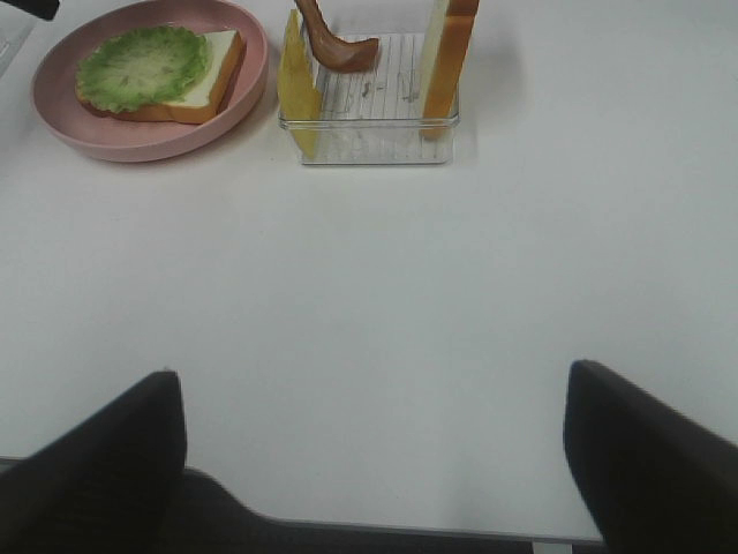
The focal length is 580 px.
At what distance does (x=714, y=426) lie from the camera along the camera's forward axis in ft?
1.040

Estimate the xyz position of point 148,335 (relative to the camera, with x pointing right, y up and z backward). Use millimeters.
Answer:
(-144, -52, -378)

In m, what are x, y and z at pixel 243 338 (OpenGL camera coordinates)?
(-0.080, -0.054, -0.371)

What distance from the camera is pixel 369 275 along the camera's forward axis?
39.1 centimetres

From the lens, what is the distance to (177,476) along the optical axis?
0.376ft

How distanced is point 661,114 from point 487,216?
171mm

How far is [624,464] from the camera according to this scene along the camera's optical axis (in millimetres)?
97

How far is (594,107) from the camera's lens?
1.529 ft

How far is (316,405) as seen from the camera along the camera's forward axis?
34.2cm

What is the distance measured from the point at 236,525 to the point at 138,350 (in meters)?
0.130

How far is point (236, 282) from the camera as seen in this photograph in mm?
397

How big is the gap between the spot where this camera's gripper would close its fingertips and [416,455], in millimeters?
217

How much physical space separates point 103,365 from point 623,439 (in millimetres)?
346

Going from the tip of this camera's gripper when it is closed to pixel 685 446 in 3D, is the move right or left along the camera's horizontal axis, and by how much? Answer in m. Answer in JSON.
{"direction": "right", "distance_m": 0.046}

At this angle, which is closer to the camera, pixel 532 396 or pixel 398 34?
pixel 532 396

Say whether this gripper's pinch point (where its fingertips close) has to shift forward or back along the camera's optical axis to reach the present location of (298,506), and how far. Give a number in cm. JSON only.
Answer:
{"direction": "forward", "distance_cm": 19.1}

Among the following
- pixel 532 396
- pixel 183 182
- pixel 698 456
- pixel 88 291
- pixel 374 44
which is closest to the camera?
pixel 698 456

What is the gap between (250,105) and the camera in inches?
18.85

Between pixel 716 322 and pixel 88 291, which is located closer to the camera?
pixel 716 322

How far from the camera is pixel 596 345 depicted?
34.9cm

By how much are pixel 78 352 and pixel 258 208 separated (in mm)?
155

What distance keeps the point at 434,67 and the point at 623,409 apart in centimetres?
34.3

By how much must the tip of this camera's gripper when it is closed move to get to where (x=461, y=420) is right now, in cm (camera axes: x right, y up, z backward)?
(5.3, -6.3, -20.9)

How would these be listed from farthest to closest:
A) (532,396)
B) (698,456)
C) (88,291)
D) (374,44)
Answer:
1. (374,44)
2. (88,291)
3. (532,396)
4. (698,456)

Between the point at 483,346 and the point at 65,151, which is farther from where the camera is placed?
the point at 65,151

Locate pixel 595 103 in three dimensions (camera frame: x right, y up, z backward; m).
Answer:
(0.183, 0.122, -0.468)

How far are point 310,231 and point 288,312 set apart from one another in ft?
0.221
